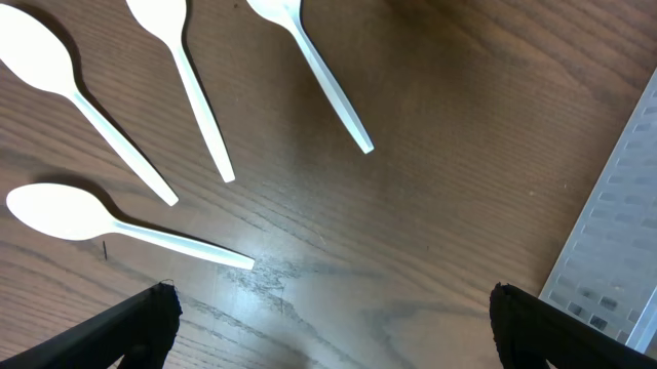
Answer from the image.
- Checking: how far is the surface at column 174, row 68 from my camera right now? Round it. Reply in plain English.
- About 23 cm from the camera.
- Give me the depth of the surface at column 36, row 151. Round it. Reply in plain English.
- It's 24 cm away.
- Distance, the surface at column 510, row 169 to the surface at column 233, row 254? Round it. Reply in plain English.
- The distance is about 22 cm.
- Depth estimate for the surface at column 233, row 254, please. Round it. Reply in plain English.
- About 25 cm from the camera.
- What distance is the surface at column 576, row 160 from the camera at? Round it. Reply in plain English.
- Estimated at 25 cm.
- What depth would a depth sensor at the camera report for the surface at column 510, row 169? Round it. Reply in plain English.
- It's roughly 25 cm from the lens.
- Depth to the surface at column 286, row 299, please. Round it. Reply in plain English.
- Estimated at 25 cm.
